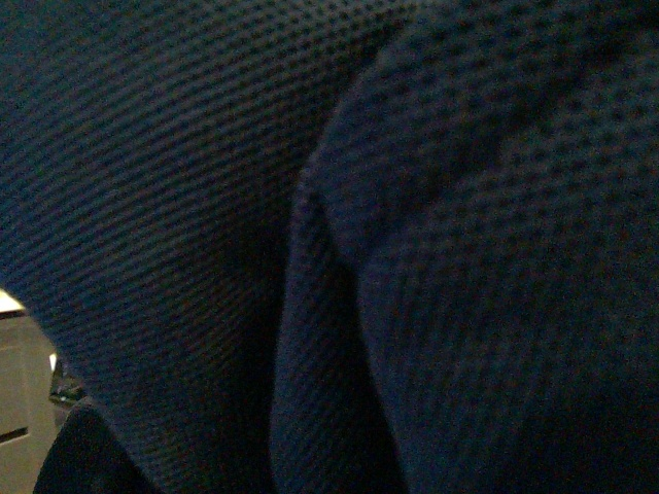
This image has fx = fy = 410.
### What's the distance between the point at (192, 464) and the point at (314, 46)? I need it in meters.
0.062 meters

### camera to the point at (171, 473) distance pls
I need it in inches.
2.4 inches

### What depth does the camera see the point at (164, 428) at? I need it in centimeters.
5.9 centimeters

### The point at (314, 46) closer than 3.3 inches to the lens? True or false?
True

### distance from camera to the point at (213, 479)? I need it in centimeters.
6.2 centimeters

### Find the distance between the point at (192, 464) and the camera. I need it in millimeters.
61 millimeters

